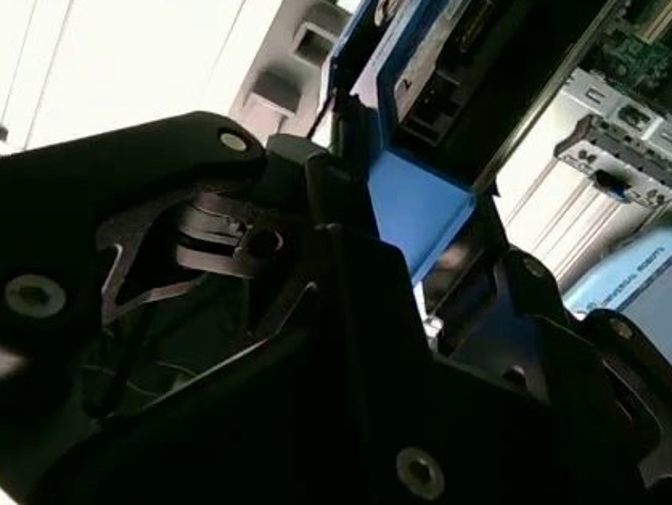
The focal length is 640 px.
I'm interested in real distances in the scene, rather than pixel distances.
Calculate the distance from point 0,13 to point 195,417.
about 53.7 cm
Please report the distance between the lens and point 412,28.
about 14.6 cm
Please tell me the depth of point 428,426 as seen from the camera.
about 7.3 cm
So how far is point 428,426 from point 23,57?
about 54.7 cm
